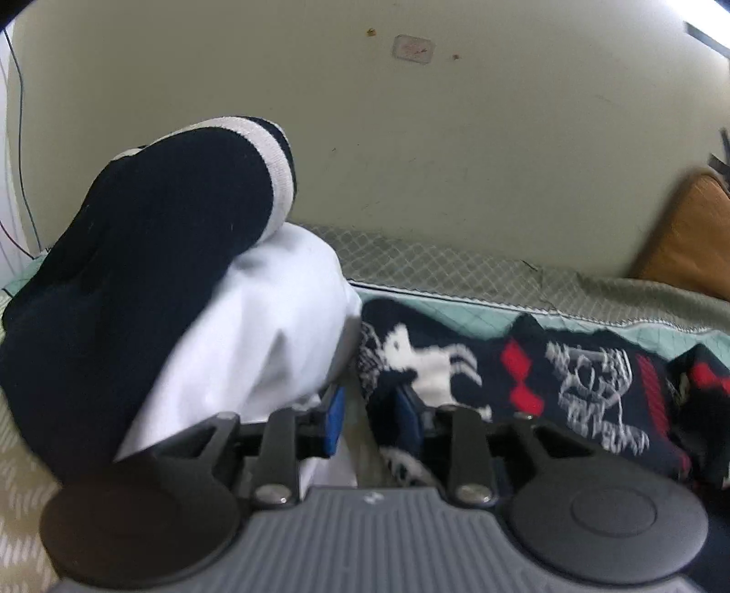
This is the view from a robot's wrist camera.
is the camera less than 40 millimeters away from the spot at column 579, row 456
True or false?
False

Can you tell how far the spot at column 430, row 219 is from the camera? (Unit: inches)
Approximately 14.4 inches.

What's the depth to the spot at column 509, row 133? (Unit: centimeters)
Estimated at 29.9 centimeters.

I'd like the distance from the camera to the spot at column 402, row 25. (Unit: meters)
Somewhere near 0.234 meters.

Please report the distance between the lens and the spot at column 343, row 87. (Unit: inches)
It's roughly 11.0 inches from the lens.

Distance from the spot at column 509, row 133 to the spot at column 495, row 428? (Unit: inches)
Just about 12.7 inches.

